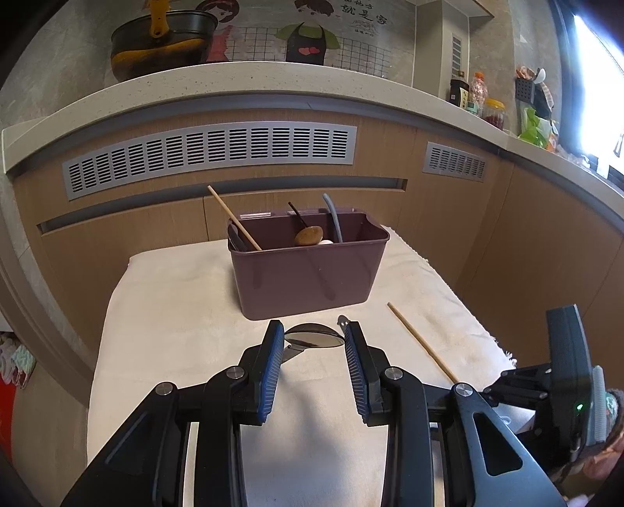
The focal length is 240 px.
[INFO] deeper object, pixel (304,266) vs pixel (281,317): pixel (281,317)
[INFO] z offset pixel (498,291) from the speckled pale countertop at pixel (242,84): 377 mm
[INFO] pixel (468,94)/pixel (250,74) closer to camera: pixel (250,74)
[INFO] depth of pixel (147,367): 209 mm
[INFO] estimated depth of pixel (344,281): 293 mm
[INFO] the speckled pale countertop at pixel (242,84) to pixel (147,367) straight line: 407 mm
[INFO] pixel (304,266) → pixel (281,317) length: 82 mm
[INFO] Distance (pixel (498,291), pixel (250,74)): 926 mm
